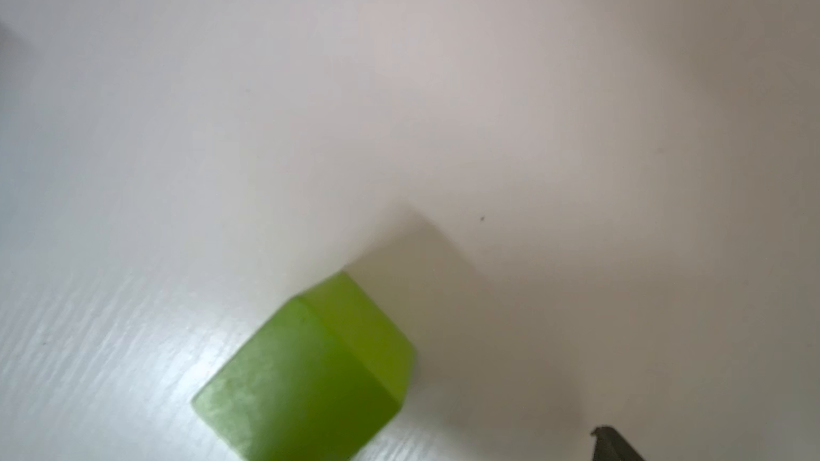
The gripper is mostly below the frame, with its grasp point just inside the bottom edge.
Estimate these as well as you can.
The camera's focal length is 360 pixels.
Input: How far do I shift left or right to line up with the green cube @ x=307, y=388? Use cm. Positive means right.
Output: -3
